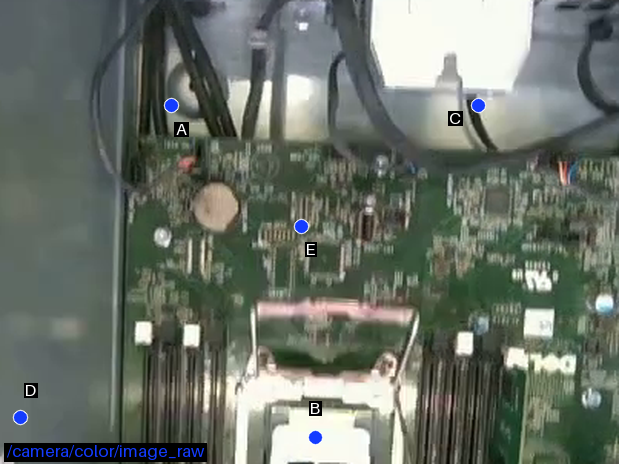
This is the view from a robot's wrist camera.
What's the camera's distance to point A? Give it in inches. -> I'd say 11.3 inches.
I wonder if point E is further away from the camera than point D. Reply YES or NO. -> YES
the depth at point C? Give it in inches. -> Its depth is about 11.1 inches.
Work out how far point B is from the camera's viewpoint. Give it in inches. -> Maybe 10.6 inches.
